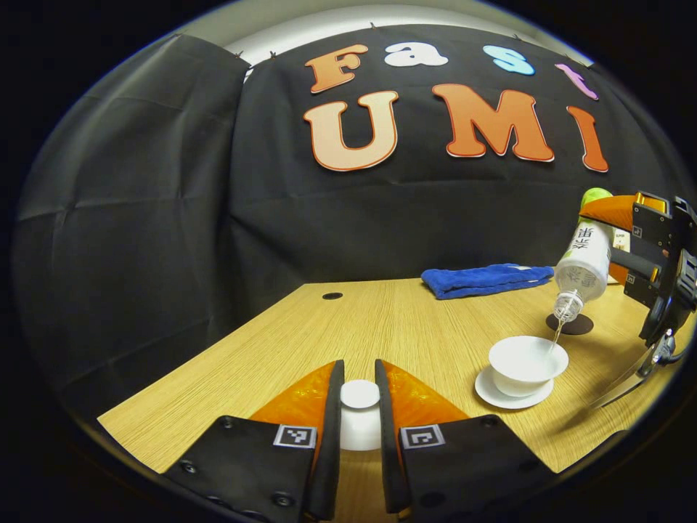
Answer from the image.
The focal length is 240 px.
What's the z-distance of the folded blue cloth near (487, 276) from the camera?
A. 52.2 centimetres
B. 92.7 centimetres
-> A
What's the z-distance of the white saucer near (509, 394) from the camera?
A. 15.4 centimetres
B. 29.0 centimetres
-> A
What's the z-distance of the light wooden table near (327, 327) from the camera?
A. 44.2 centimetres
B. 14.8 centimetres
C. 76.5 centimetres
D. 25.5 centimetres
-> A
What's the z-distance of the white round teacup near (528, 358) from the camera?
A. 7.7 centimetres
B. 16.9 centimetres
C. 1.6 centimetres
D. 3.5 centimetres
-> B
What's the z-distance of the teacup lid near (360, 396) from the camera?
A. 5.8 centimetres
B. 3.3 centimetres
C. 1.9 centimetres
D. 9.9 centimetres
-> D
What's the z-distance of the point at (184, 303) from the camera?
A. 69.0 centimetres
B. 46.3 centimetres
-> B
